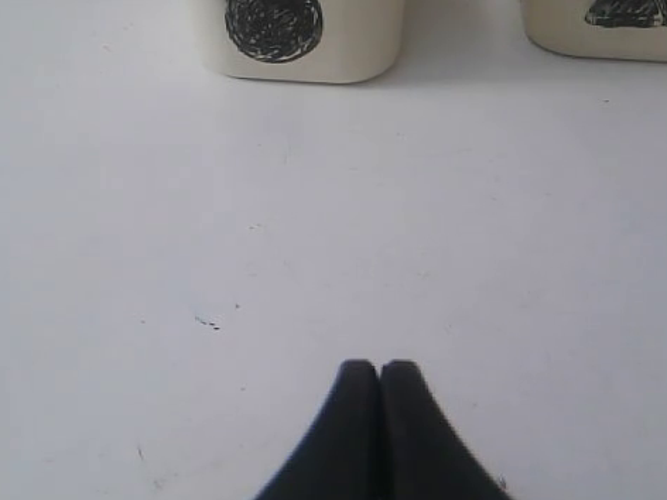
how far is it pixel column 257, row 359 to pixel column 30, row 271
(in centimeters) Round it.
Roughly 13 centimeters.
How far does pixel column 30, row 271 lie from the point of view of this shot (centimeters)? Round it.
36 centimeters.
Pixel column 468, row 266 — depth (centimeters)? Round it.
Pixel column 468, row 266 sits about 36 centimeters away.
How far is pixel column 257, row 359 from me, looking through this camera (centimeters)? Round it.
32 centimeters from the camera.
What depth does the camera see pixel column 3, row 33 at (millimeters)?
Depth: 578 millimeters.
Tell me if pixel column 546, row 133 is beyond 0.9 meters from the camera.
no
